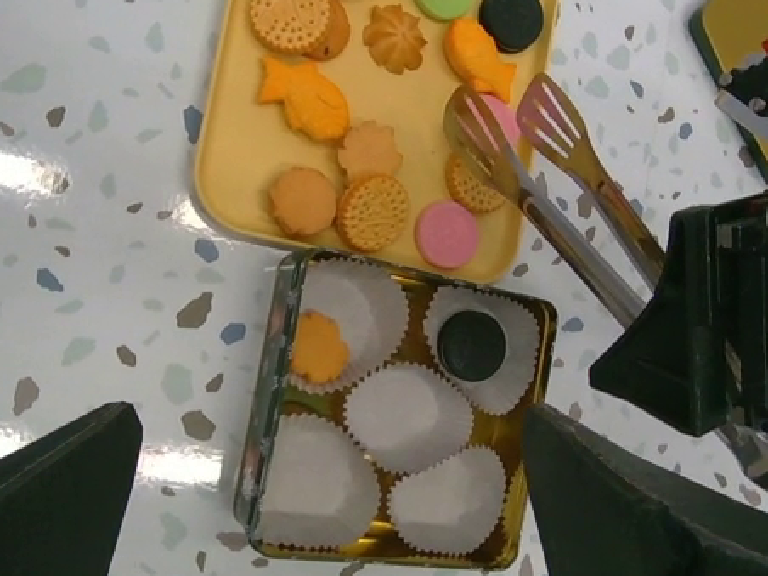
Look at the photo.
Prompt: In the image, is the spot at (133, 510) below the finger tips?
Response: yes

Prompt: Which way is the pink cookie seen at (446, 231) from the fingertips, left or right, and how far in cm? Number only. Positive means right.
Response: 6.3

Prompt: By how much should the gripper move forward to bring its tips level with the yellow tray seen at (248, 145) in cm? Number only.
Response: 25.2

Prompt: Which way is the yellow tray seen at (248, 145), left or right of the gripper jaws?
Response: left

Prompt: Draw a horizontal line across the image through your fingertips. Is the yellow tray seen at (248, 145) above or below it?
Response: above

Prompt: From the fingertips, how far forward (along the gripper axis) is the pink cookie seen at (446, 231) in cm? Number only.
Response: 24.4

